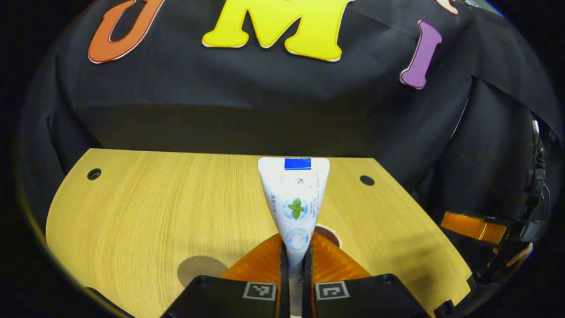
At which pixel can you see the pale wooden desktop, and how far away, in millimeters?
(162, 213), 323 millimeters

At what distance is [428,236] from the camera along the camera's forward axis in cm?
35.0

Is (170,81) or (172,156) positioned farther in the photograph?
(172,156)

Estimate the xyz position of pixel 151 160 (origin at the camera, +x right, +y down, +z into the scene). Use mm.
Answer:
(-414, 5, 463)

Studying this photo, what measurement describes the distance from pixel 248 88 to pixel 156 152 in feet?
1.231

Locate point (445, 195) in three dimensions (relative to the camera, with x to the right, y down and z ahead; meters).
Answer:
(0.796, 0.211, 0.618)

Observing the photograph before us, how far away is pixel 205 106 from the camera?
0.446 m

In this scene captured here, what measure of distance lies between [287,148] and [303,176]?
492 mm

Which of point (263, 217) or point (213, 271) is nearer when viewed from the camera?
point (213, 271)

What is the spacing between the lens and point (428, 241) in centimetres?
33.4

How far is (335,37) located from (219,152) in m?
0.516

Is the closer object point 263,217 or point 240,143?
point 263,217

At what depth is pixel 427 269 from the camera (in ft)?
0.828

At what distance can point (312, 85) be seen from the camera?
1.516 feet

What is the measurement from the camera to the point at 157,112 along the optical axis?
1.362ft

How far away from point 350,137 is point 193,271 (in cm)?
62.1

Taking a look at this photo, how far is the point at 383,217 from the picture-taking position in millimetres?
419

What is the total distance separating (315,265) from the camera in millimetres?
88
